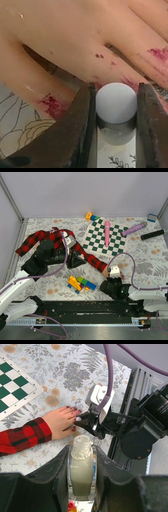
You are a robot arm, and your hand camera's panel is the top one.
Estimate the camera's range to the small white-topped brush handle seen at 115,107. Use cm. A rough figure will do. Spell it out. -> Thirteen centimetres.
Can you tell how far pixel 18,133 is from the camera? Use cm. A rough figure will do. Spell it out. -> Eighteen centimetres.
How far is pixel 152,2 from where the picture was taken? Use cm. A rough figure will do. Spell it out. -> Sixteen centimetres.
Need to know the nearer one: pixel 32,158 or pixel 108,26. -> Pixel 32,158.
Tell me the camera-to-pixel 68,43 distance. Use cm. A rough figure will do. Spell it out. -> Fifteen centimetres.
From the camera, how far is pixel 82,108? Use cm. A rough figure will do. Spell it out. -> Twelve centimetres.
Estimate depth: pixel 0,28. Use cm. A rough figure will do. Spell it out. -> Sixteen centimetres.
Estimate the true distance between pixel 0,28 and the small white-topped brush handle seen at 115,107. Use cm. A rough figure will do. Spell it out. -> Six centimetres.
